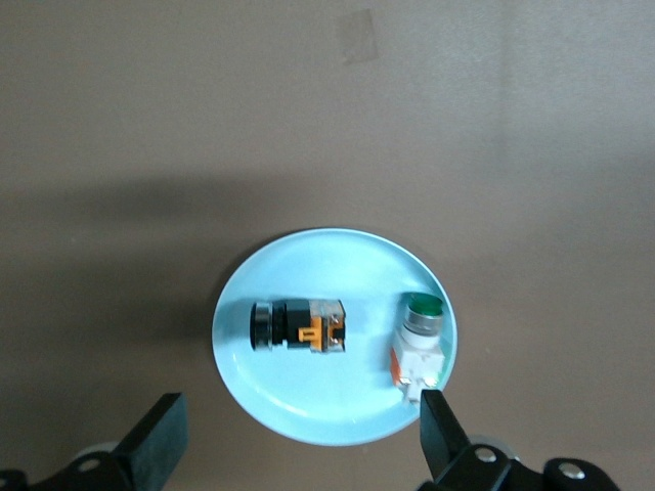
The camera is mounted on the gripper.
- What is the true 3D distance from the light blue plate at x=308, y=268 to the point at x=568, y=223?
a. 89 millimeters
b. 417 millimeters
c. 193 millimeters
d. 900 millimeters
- c
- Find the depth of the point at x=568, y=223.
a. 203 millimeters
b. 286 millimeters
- b
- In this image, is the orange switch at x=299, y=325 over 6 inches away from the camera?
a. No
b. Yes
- b
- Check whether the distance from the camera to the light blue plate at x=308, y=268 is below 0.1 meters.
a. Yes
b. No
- b
